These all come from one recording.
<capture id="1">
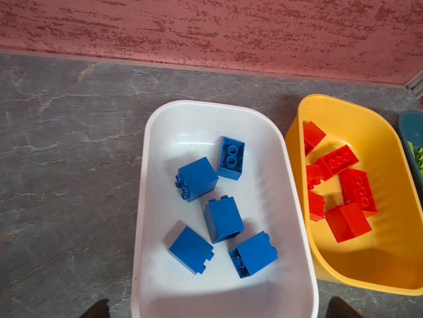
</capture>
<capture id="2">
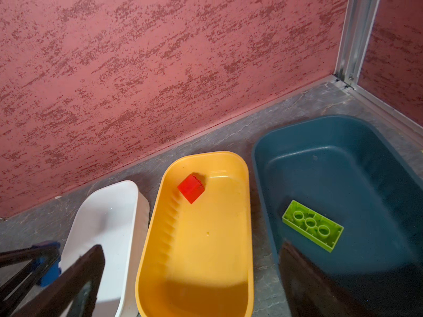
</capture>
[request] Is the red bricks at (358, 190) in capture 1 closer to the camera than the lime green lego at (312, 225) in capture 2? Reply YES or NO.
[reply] NO.
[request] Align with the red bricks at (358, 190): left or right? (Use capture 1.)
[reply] right
